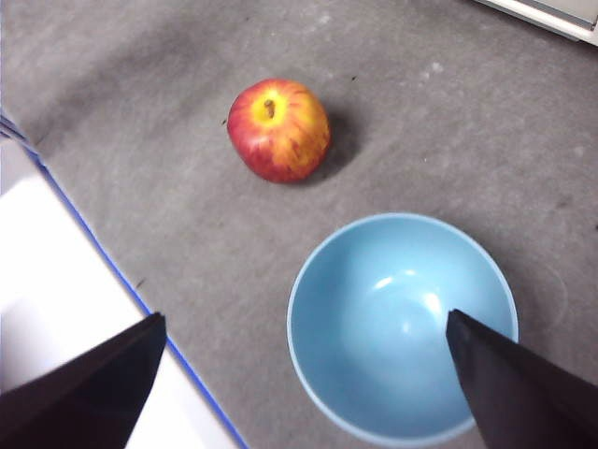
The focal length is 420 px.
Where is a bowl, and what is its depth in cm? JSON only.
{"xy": [402, 322], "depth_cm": 27.7}
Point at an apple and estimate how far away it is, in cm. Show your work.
Location: (277, 130)
Opposite edges: (247, 89), (313, 171)
Span in the image = sqrt((313 - 247)**2 + (171 - 89)**2) = 105 px
Physical span ~ 7.8 cm
Depth = focal length * physical span / span in the image = 420 * 7.8 / 105 = 31.2 cm
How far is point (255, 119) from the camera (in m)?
0.302
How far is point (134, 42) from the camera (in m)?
0.471
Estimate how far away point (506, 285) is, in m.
0.214
